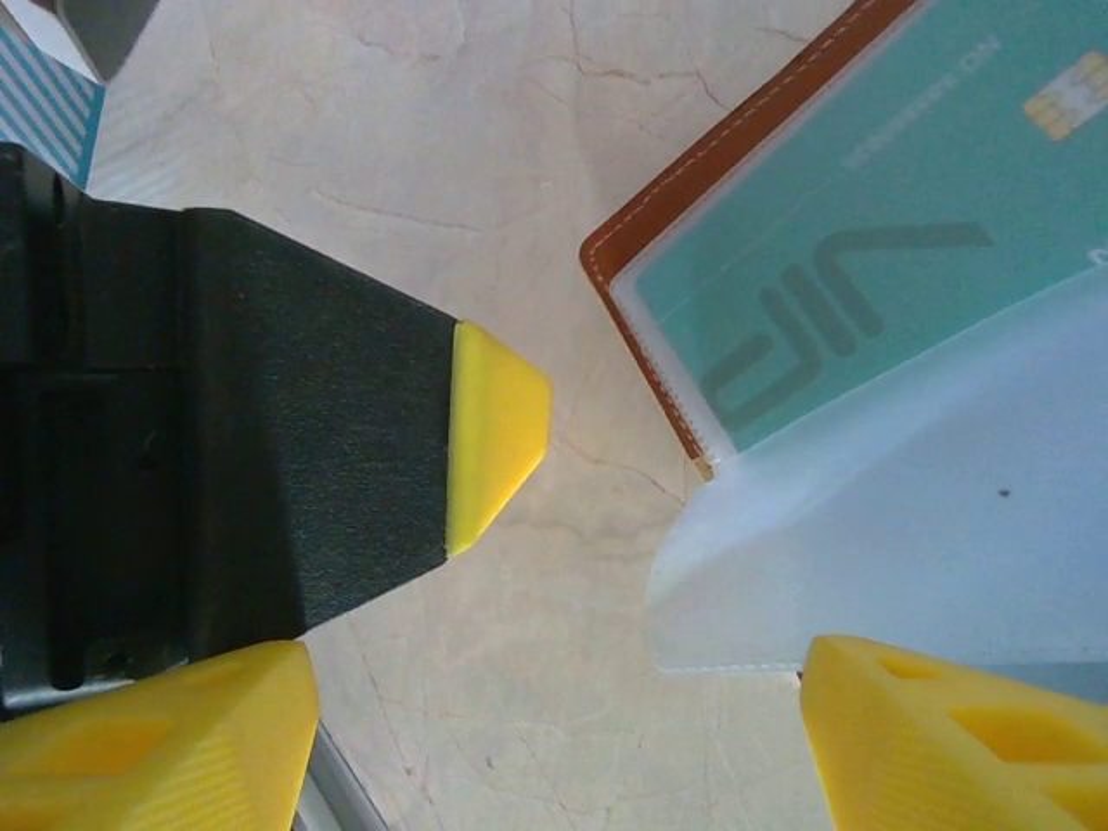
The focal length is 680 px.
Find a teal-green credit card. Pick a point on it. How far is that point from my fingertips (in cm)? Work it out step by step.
Where the fingertips would meet: pixel (556, 674), depth: about 9.3 cm
Teal-green credit card: pixel (932, 191), depth: about 11.6 cm
Forward = object depth - fingertip depth = 11.6 - 9.3 = 2.3 cm
Right of the fingertips: about 6.5 cm
Down from the fingertips: about -7.4 cm
Straight-line distance = sqrt(forward^2 + right^2 + down^2) = sqrt(2.3^2 + 6.5^2 + (-7.4)^2) = 10.1 cm
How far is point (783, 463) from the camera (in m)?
0.131
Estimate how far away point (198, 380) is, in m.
0.081
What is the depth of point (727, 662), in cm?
14.0
